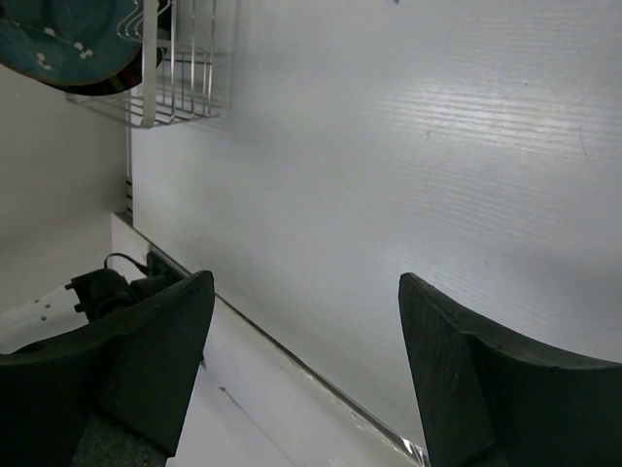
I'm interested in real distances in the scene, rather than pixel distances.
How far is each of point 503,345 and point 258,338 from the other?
460 millimetres

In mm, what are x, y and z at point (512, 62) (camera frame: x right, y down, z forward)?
(128, -111, 251)

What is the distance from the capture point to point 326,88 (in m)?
0.368

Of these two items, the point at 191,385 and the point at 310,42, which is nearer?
the point at 191,385

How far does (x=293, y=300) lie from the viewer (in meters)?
0.448

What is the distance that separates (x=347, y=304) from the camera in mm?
387

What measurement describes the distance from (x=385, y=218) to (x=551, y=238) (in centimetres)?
13.2

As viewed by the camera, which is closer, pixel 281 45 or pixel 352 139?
pixel 352 139

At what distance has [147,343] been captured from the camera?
0.307 ft

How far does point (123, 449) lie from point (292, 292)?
36.4 cm

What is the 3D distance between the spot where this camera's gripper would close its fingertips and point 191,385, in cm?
5.4

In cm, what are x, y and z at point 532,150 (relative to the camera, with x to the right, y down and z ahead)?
(14.1, -5.3, 25.0)

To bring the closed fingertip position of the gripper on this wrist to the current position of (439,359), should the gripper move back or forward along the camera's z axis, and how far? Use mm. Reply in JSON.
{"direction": "back", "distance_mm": 50}

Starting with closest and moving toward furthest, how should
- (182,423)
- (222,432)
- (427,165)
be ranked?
(182,423)
(427,165)
(222,432)

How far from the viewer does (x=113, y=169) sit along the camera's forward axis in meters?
0.800

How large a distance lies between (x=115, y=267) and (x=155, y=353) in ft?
2.909

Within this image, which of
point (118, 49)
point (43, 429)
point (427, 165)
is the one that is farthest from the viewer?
point (118, 49)

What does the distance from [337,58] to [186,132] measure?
30.9 cm

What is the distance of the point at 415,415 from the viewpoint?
1.139 feet

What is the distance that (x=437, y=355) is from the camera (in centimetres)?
10.1

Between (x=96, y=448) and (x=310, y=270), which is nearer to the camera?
(x=96, y=448)

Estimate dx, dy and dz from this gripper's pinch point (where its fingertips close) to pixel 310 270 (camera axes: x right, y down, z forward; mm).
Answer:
(-4, 25, 270)

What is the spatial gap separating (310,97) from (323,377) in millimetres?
302

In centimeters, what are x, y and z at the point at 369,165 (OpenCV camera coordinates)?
(4.5, -5.8, 34.4)

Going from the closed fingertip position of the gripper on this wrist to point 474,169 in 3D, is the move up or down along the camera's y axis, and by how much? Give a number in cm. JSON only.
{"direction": "up", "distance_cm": 6.4}

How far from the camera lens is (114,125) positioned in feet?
2.534

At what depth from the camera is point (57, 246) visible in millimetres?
779
